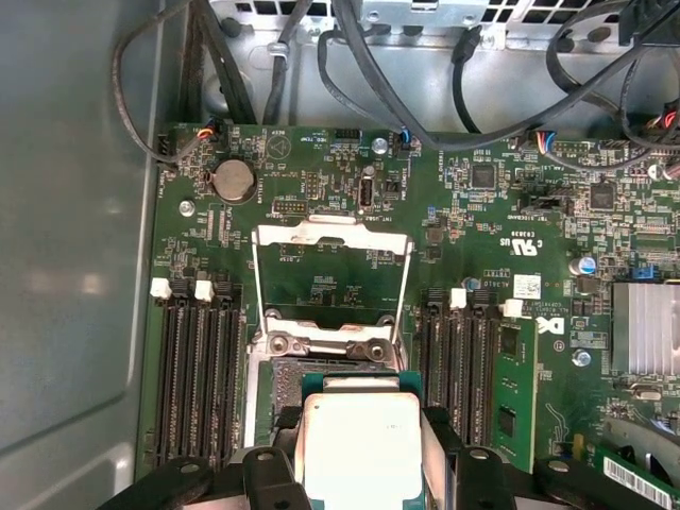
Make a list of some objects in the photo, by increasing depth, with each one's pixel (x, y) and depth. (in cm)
1. black cable: [375, 78]; 15.8 cm
2. black cable: [392, 123]; 18.0 cm
3. silver heat sink: [646, 318]; 18.8 cm
4. black cable: [652, 145]; 19.1 cm
5. metal CPU socket bracket: [381, 342]; 19.6 cm
6. black memory slot: [485, 332]; 19.6 cm
7. black memory slot: [460, 353]; 19.8 cm
8. black cable: [645, 154]; 19.9 cm
9. black memory slot: [435, 337]; 20.0 cm
10. black memory slot: [208, 441]; 20.1 cm
11. black memory slot: [188, 419]; 20.1 cm
12. black memory slot: [162, 428]; 20.1 cm
13. black memory slot: [198, 409]; 20.2 cm
14. black memory slot: [182, 335]; 20.3 cm
15. green motherboard: [517, 257]; 20.4 cm
16. black cable: [468, 43]; 21.7 cm
17. black cable: [234, 90]; 22.4 cm
18. black cable: [272, 107]; 22.8 cm

